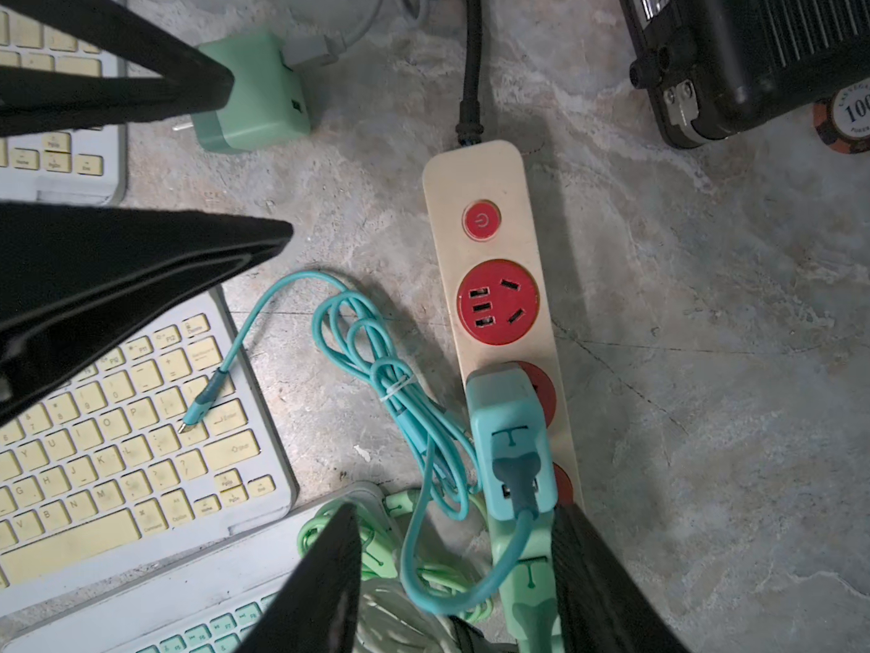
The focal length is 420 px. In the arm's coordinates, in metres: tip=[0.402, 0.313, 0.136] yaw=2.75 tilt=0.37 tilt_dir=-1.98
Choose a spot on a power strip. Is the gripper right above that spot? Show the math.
Power strip: pixel (475, 179)
Spot straight below the gripper: (447, 369)
Offset right in the picture ~ 0.012 m
Offset up in the picture ~ 0.089 m
Picture right, in the arm's axes = (cos(yaw), sin(yaw)) = (cos(2.75), sin(2.75)) = (-0.924, 0.382)
Picture up, in the arm's axes = (-sin(yaw), cos(yaw)) = (-0.382, -0.924)
Move = offset right * picture right + offset up * picture up = 0.012 * (-0.924, 0.382) + 0.089 * (-0.382, -0.924) = (-0.045, -0.078) m
Goal = tip + move = (0.402, 0.313) + (-0.045, -0.078) = (0.357, 0.235) m
Distance to move = sqrt((-0.045)**2 + (-0.078)**2) = 0.090 m
Lined up (within 0.02 m)? 0.090 >= 0.02, so no
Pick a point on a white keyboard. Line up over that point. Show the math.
White keyboard: pixel (14, 516)
Spot straight below the gripper: (447, 369)
Offset right in the picture ~ -0.247 m
Offset up in the picture ~ -0.081 m
Picture right, in the arm's axes = (cos(yaw), sin(yaw)) = (cos(2.75), sin(2.75)) = (-0.924, 0.382)
Picture up, in the arm's axes = (-sin(yaw), cos(yaw)) = (-0.382, -0.924)
Move = offset right * picture right + offset up * picture up = -0.247 * (-0.924, 0.382) + (-0.081) * (-0.382, -0.924) = (0.259, -0.020) m
Goal = tip + move = (0.402, 0.313) + (0.259, -0.020) = (0.661, 0.293) m
Distance to move = sqrt(0.259**2 + (-0.020)**2) = 0.260 m
Lined up before the move (within 0.02 m)? 0.260 >= 0.02, so no
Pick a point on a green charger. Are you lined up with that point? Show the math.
Green charger: pixel (261, 117)
Spot straight below the gripper: (447, 369)
Offset right in the picture ~ -0.084 m
Offset up in the picture ~ 0.115 m
Picture right, in the arm's axes = (cos(yaw), sin(yaw)) = (cos(2.75), sin(2.75)) = (-0.924, 0.382)
Picture up, in the arm's axes = (-sin(yaw), cos(yaw)) = (-0.382, -0.924)
Move = offset right * picture right + offset up * picture up = -0.084 * (-0.924, 0.382) + 0.115 * (-0.382, -0.924) = (0.034, -0.138) m
Goal = tip + move = (0.402, 0.313) + (0.034, -0.138) = (0.436, 0.175) m
Distance to move = sqrt(0.034**2 + (-0.138)**2) = 0.142 m
Lined up (within 0.02 m)? 0.142 >= 0.02, so no
